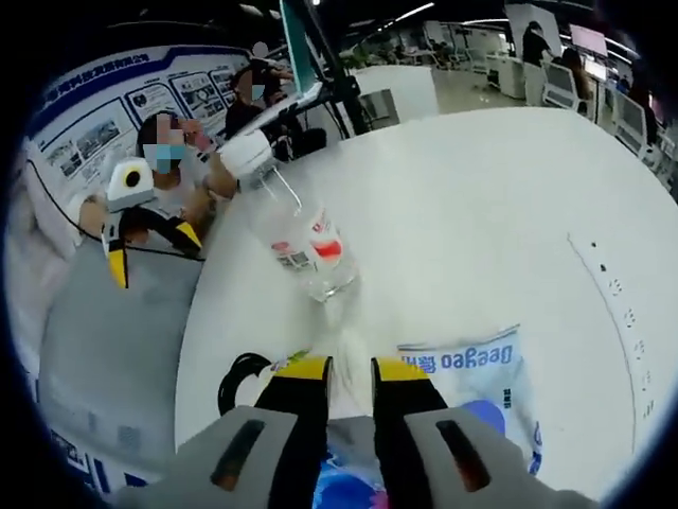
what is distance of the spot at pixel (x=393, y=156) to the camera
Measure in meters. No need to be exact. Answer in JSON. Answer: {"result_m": 0.39}
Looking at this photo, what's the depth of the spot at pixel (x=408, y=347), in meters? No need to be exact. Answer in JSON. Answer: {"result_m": 0.17}
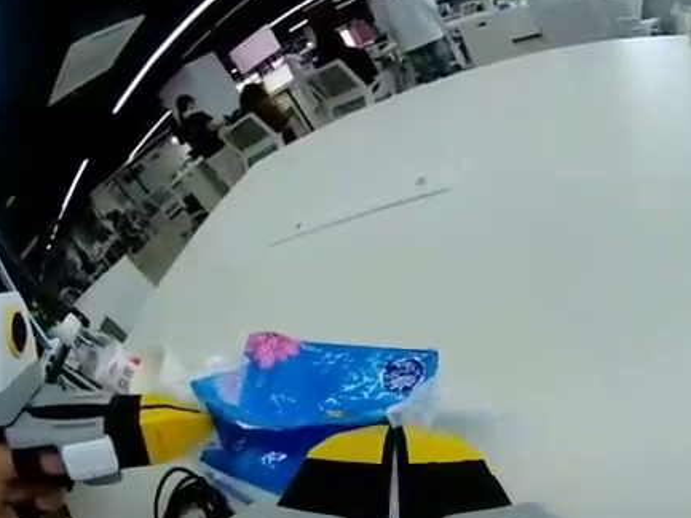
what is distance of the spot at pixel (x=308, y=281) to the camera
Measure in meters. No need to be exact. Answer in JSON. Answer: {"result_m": 0.39}
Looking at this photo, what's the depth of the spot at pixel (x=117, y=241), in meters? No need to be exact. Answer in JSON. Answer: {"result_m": 5.05}
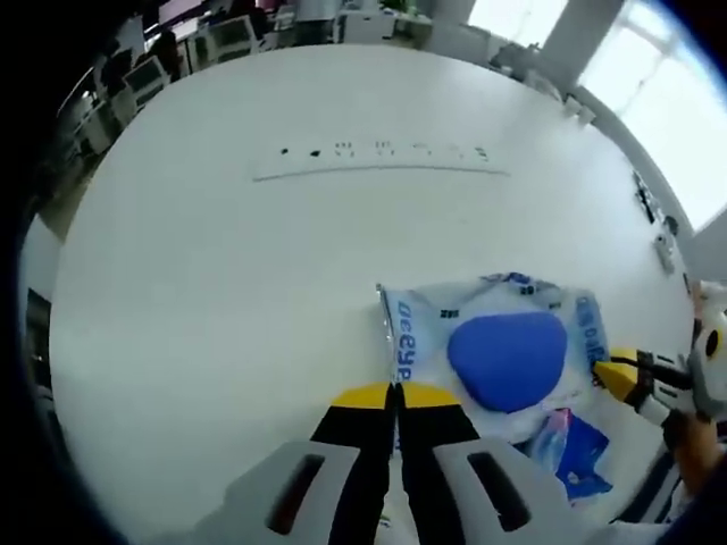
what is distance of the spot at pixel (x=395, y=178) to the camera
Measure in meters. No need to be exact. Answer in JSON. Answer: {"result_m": 0.22}
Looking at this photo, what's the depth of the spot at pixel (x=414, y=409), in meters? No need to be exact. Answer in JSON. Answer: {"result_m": 0.08}
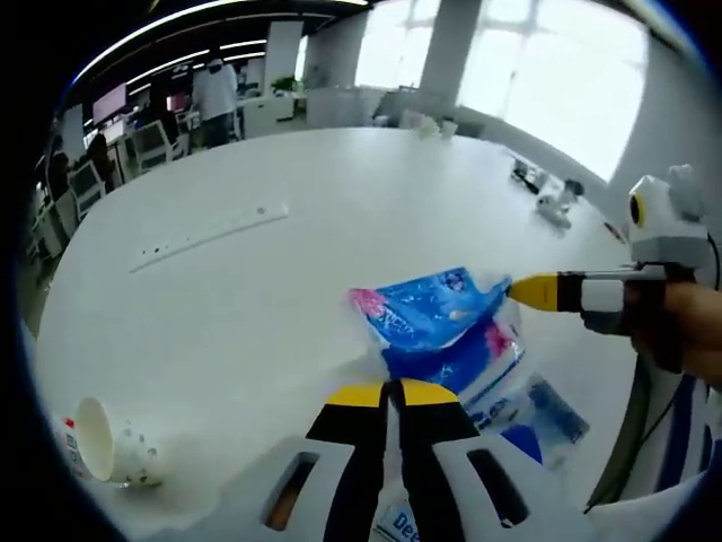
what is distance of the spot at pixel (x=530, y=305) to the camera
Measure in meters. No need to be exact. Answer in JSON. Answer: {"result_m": 0.16}
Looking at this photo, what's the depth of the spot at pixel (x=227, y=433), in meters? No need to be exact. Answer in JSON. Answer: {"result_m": 0.14}
